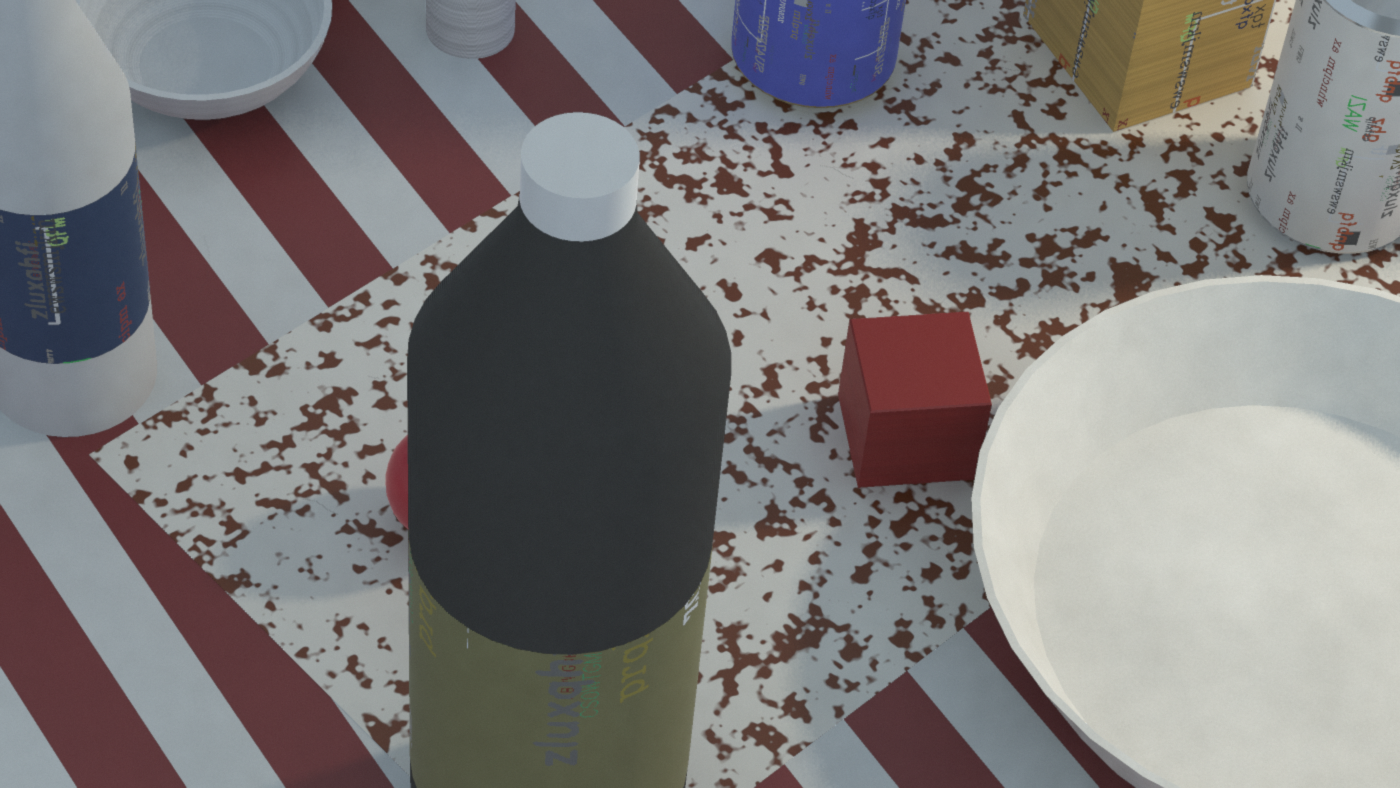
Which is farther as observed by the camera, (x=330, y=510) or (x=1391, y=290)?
(x=1391, y=290)

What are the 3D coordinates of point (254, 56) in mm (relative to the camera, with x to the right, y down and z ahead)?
(-174, -132, 1267)

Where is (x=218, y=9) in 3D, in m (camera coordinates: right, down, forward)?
(-0.190, -0.152, 1.280)

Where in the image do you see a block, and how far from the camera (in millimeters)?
[913, 399], 1126 millimeters

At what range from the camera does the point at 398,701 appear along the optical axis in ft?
3.555

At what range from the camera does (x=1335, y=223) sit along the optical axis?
122.5cm

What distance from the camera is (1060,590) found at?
3.694 ft

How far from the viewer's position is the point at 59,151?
40.95 inches

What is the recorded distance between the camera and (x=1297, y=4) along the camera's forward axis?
1184 millimetres

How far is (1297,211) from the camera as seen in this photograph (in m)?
1.229

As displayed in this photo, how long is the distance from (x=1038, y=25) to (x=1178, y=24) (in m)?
0.078

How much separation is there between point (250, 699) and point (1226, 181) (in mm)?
439

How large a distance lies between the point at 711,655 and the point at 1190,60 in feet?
1.080

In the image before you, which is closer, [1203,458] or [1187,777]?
[1187,777]

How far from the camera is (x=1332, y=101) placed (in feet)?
3.881

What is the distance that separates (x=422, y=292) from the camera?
1.200 meters

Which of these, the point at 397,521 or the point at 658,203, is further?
the point at 658,203

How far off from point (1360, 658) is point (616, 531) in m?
0.353
